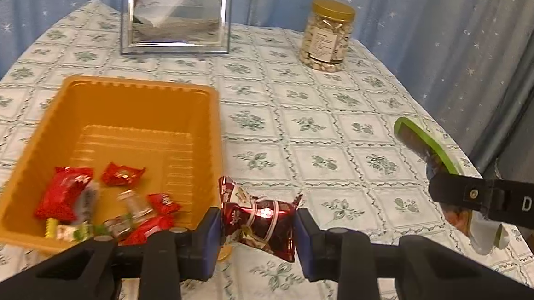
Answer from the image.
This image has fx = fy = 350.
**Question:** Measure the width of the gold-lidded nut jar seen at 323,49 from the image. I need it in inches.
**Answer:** The gold-lidded nut jar seen at 323,49 is roughly 3.8 inches across.

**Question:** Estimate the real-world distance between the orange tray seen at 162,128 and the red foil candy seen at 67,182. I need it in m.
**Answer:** Measured in 3D, the distance from the orange tray seen at 162,128 to the red foil candy seen at 67,182 is 0.187 meters.

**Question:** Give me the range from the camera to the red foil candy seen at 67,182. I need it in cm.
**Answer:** From the viewpoint of this photo, the red foil candy seen at 67,182 is 29.4 centimeters away.

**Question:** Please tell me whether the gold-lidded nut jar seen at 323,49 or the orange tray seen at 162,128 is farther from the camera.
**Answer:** Between the gold-lidded nut jar seen at 323,49 and the orange tray seen at 162,128, the object deeper in the scene is the gold-lidded nut jar.

